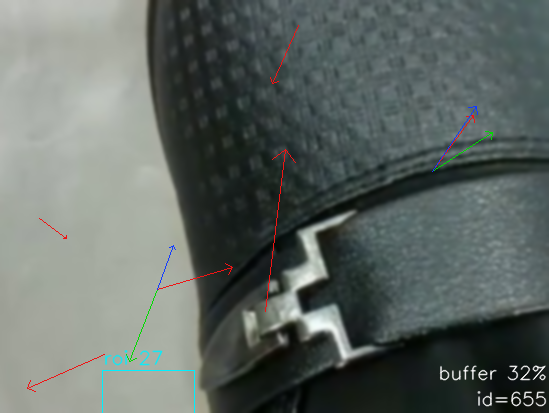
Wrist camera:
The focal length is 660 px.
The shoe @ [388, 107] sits eleven centimetres from the camera.
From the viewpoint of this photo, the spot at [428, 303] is ten centimetres away.
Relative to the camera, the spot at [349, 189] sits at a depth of eleven centimetres.
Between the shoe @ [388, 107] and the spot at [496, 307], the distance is four centimetres.
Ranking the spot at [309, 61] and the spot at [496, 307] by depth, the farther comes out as the spot at [309, 61].
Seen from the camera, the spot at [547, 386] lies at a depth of nine centimetres.
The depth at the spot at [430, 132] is eleven centimetres.
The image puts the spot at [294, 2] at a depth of twelve centimetres.
